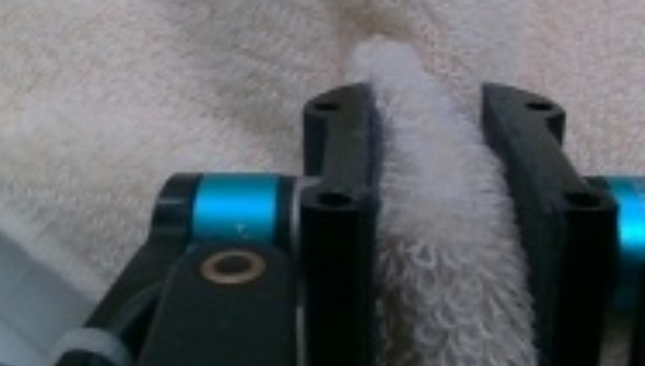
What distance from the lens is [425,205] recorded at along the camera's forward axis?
0.305 feet

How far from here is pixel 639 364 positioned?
0.074 meters

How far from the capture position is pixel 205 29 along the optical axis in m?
0.128

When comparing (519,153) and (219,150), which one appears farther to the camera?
(219,150)

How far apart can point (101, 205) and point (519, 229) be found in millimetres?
59

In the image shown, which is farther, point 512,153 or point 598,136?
point 598,136

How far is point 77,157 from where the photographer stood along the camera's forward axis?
111mm

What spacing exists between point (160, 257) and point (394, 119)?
42mm

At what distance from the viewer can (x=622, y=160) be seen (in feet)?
0.392

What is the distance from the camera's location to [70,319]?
0.461ft

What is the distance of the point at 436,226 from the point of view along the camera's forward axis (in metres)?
0.091

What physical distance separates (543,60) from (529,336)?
0.201 ft

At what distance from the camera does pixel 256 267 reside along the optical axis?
73 millimetres

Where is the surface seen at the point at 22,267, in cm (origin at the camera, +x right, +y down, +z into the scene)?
(-5.6, 1.6, 14.6)

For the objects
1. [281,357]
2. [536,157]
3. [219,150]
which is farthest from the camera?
[219,150]

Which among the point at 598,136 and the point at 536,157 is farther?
the point at 598,136

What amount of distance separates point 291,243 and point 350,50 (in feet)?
0.173

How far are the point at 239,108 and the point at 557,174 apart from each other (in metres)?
0.058

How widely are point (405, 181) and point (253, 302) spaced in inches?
1.33

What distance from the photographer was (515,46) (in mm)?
132

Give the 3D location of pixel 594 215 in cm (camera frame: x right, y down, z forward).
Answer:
(2.8, 0.3, 7.5)

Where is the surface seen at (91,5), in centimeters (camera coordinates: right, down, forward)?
(-4.0, -3.1, 13.0)

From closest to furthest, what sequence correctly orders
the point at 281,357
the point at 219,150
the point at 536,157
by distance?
the point at 281,357 < the point at 536,157 < the point at 219,150
